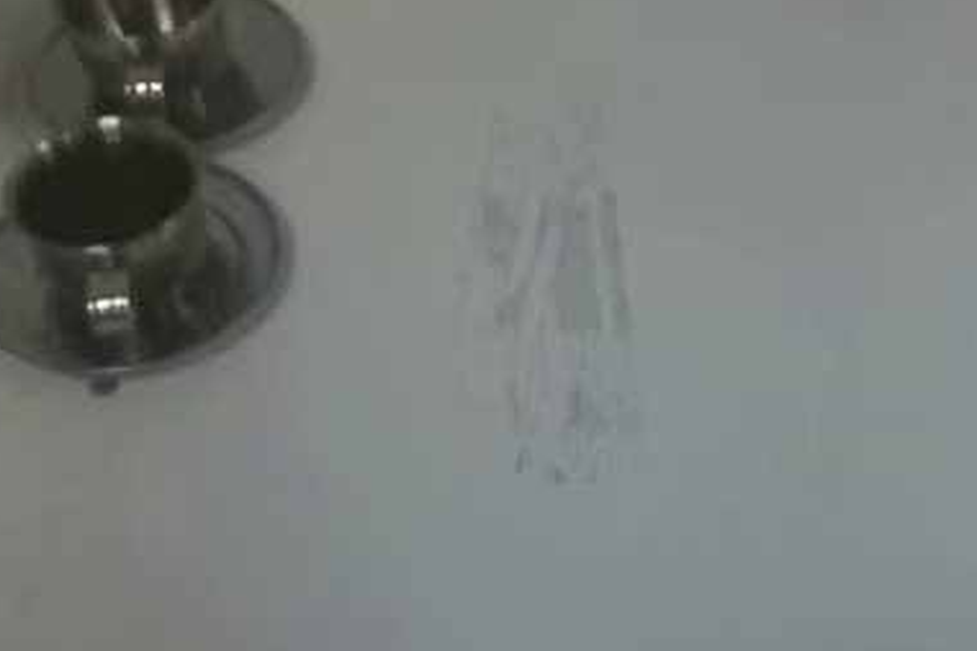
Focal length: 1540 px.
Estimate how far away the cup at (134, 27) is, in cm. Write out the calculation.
Real size ≈ 5.1 cm
Edge pixels: (65, 27), (224, 27)
Size in the image = 224 - 65 = 159 px
Depth = focal length * real size / size in the image = 1540 * 5.1 / 159 = 49.4 cm
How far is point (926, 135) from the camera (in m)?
0.54
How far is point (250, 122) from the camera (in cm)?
53.4
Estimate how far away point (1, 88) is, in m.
0.55
